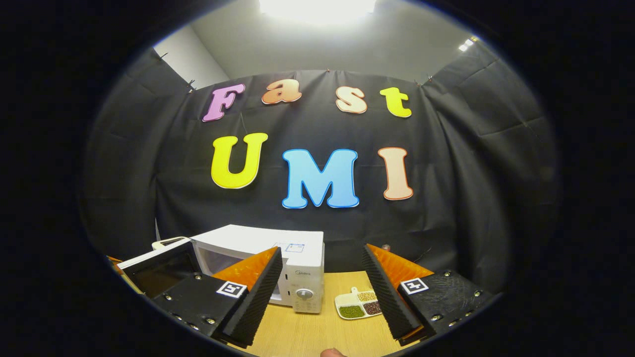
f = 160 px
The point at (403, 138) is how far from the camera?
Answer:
About 30.2 in
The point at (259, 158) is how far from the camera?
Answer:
About 29.0 in
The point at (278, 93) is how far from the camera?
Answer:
About 31.4 in
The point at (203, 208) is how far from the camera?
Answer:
About 26.8 in
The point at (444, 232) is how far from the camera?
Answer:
About 24.6 in
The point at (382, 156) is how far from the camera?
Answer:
About 29.6 in
